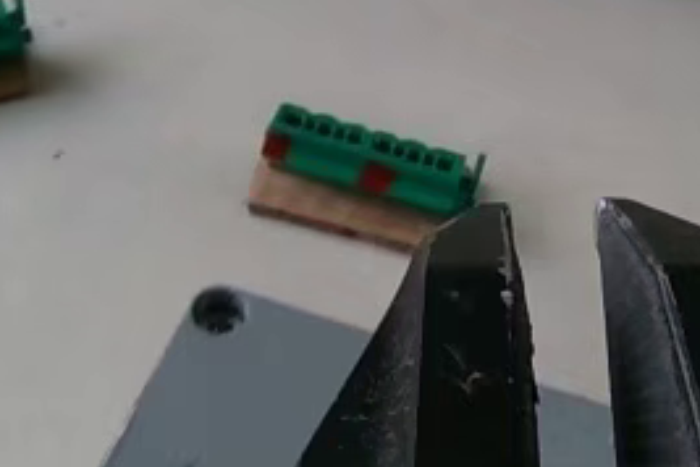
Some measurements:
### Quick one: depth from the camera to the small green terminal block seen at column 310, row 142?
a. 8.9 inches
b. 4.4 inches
a. 8.9 inches

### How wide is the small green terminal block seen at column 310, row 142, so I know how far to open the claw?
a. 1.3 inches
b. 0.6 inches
b. 0.6 inches

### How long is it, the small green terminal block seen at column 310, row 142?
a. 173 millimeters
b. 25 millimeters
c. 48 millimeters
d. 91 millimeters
c. 48 millimeters

